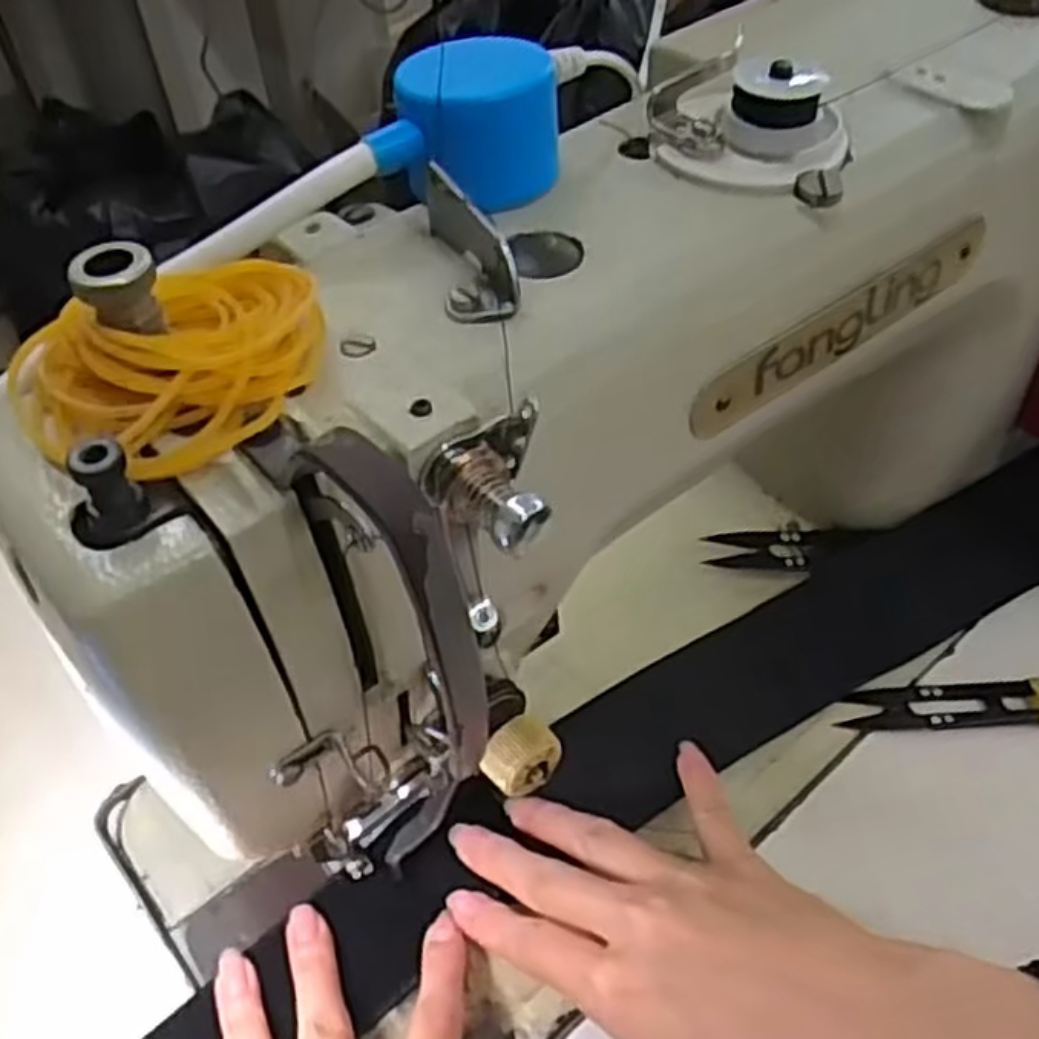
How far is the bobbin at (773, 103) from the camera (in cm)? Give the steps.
Endpoints: (721, 120), (838, 120)
Actual span ≈ 3.1 cm
Span in the image = 838 − 721 = 117 px
Focal length ≈ 990 px
Depth = focal length × actual span ÷ span in the image = 990 × 3.1 ÷ 117 = 26.2 cm
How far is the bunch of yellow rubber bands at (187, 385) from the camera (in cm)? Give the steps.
Endpoints: (18, 417), (327, 334)
Actual span ≈ 6.4 cm
Span in the image = √((327 − 18)² + (417 − 334)²) = 320 px
Depth = focal length × actual span ÷ span in the image = 990 × 6.4 ÷ 320 = 19.8 cm
